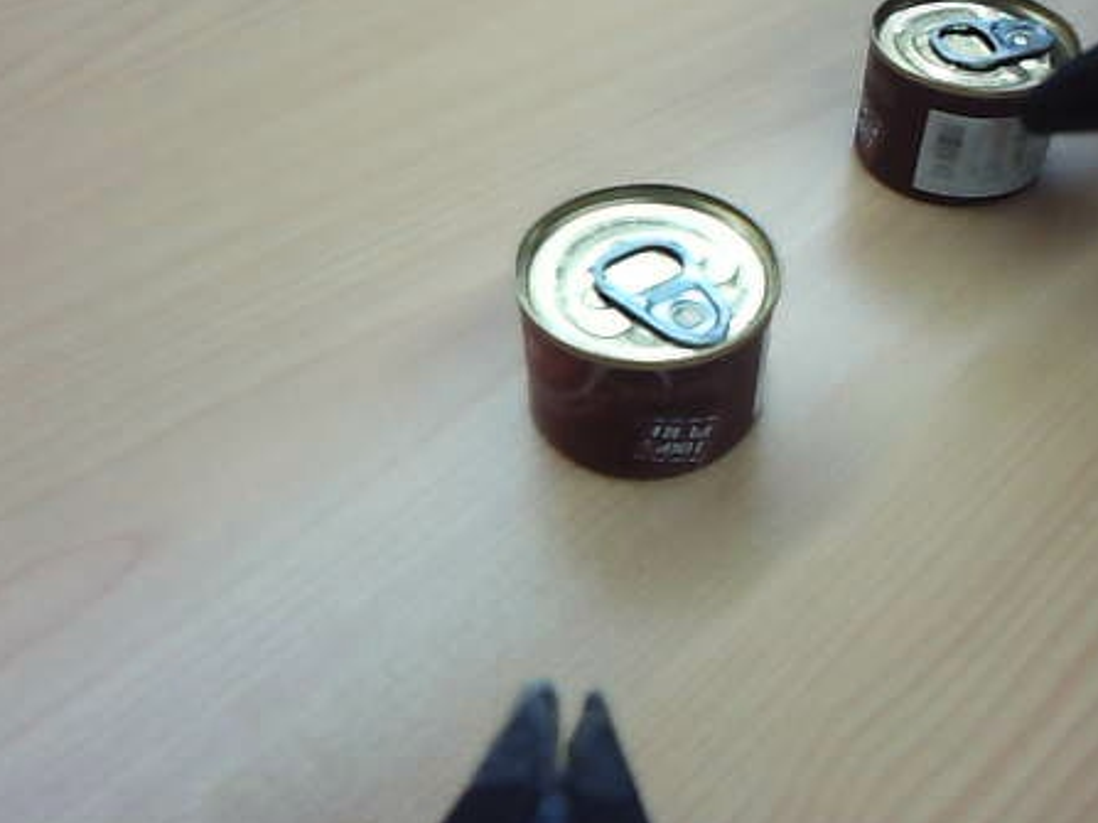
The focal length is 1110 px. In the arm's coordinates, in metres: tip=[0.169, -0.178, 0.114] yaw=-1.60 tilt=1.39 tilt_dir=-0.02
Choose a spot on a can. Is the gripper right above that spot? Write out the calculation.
Can: pixel (644, 278)
Spot straight below the gripper: below the picture
Error right in the picture ≈ -0.001 m
Error up in the picture ≈ 0.128 m
Picture right, in the arm's axes = (cos(yaw), sin(yaw)) = (cos(-1.60), sin(-1.60)) = (-0.029, -1.000)
Picture up, in the arm's axes = (-sin(yaw), cos(yaw)) = (1.000, -0.029)
Move = error right · picture right + error up · picture up = -0.001 · (-0.029, -1.000) + 0.128 · (1.000, -0.029) = (0.128, -0.003) m
New position = tip + move = (0.169, -0.178) + (0.128, -0.003) = (0.297, -0.181) m
Length of the move = √(0.128² + (-0.003)²) = 0.128 m
Lined up (within 0.02 m)? 0.128 ≥ 0.02, so no
